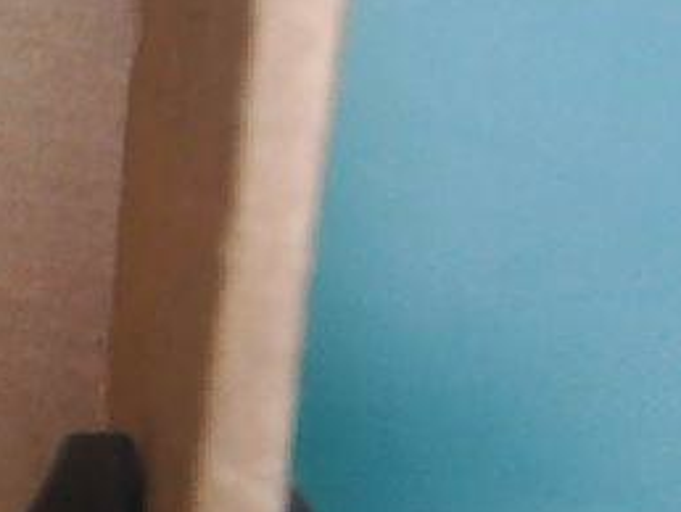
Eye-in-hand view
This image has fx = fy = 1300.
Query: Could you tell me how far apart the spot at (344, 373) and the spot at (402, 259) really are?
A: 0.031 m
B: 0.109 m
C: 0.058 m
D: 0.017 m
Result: D
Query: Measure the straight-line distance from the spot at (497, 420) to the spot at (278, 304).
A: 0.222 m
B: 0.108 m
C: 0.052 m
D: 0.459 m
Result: B
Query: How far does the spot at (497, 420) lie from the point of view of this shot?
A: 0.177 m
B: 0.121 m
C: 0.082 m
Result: A
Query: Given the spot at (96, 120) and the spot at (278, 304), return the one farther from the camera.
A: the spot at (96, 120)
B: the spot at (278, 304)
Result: A
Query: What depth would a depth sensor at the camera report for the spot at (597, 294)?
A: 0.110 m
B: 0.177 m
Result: B
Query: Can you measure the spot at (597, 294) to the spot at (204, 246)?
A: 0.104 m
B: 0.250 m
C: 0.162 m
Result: A
